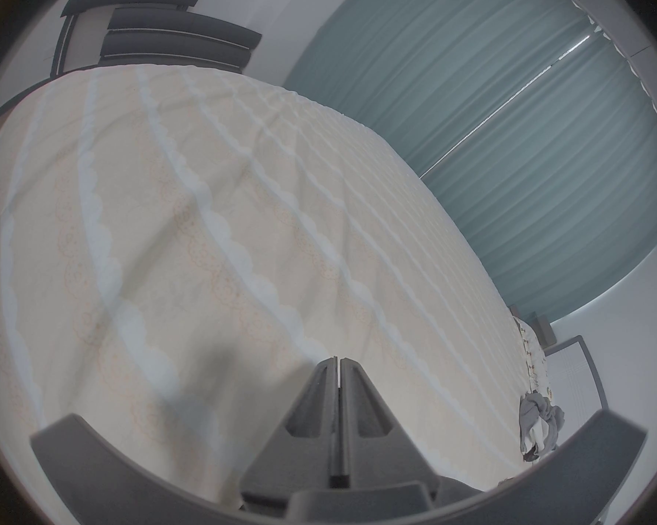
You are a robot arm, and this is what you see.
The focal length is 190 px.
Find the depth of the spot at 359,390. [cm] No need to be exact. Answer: 7
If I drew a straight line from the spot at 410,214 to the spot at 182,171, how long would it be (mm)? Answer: 424
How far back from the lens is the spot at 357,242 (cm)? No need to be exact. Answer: 22
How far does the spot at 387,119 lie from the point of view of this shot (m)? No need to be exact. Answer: 1.18
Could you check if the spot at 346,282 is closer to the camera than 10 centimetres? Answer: No.
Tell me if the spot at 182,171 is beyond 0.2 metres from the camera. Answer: No.
